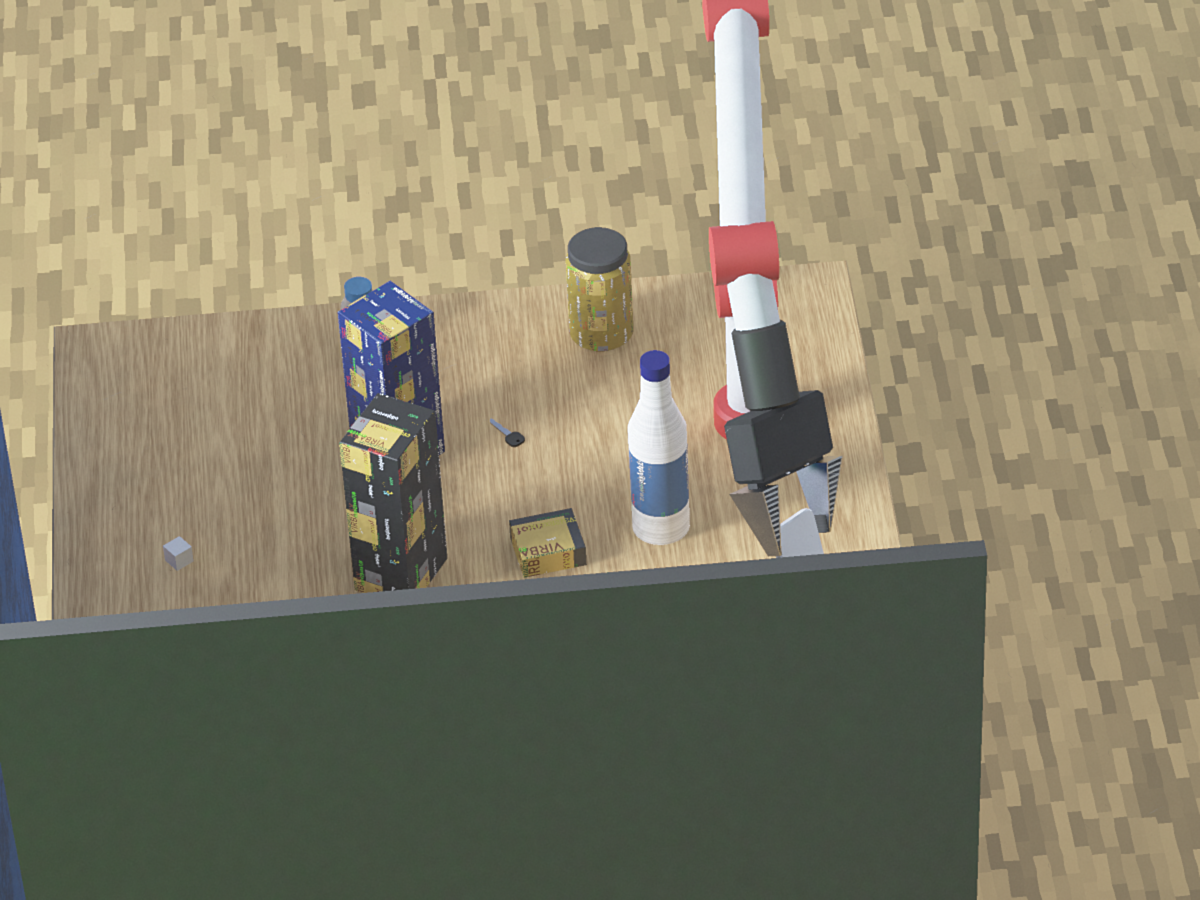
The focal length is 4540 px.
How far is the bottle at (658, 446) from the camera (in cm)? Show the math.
Real span ≈ 5.8 cm
Endpoints: (629, 448), (686, 446)
Apparent span = √((686 - 629)² + (448 - 446)²) = 57 px
Depth = focal length · real span / apparent span = 4540 · 5.8 / 57 = 462.0 cm
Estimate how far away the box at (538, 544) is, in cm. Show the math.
Real span ≈ 7.0 cm
Endpoints: (514, 549), (581, 536)
Apparent span = √((581 - 514)² + (549 - 536)²) = 68 px
Depth = focal length · real span / apparent span = 4540 · 7.0 / 68 = 467.4 cm
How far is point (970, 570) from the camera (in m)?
4.07
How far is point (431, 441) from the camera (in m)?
4.58
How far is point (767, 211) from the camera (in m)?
6.35
